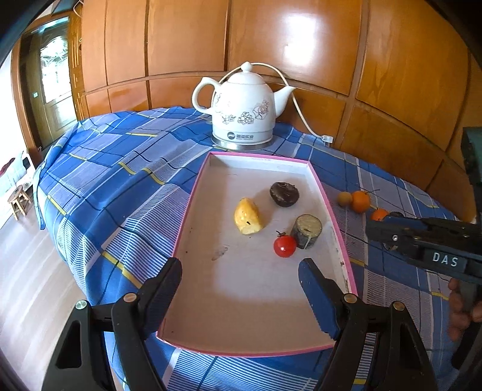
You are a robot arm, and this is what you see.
> Along its longest axis, how long is the yellow fruit @ column 246, row 213 in mm? Reply in plain English.
Maybe 45 mm.
> How far back from the lens is the dark round fruit @ column 283, row 193 in mm? Reply in plain English.
Maybe 258 mm.
> What's the depth of the white electric kettle in this frame in mm? Reply in plain English.
It's about 335 mm away.
> Set the gripper width for the yellow fruit @ column 246, row 213: how wide is it in mm? Reply in plain English.
Probably around 31 mm.
> Find the distance between the yellow fruit @ column 246, row 213 and the camera. Give it in mm. Reply in plain English.
I'd estimate 220 mm.
> Looking at the picture, what's the actual width of the dark round fruit @ column 283, row 193 in mm? Reply in plain English.
I'd say 42 mm.
> camera to the red tomato distance pls
Give it in mm. Reply in plain English.
197 mm, roughly.
